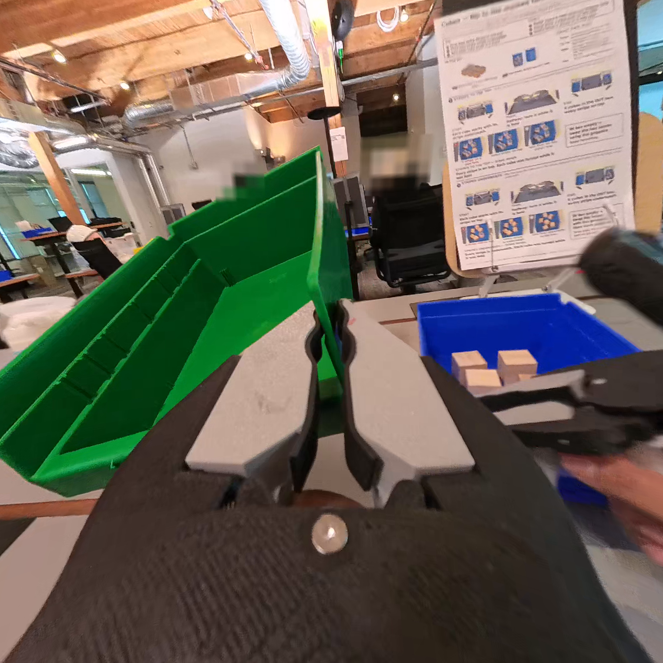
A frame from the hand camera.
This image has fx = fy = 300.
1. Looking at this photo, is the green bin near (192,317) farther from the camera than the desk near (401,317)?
no
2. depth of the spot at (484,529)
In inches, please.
2.0 inches
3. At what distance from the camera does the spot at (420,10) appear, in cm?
443.6 centimeters
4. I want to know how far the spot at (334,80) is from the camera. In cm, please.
401.8 centimeters
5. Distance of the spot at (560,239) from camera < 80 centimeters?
yes
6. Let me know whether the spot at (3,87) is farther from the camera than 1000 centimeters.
no
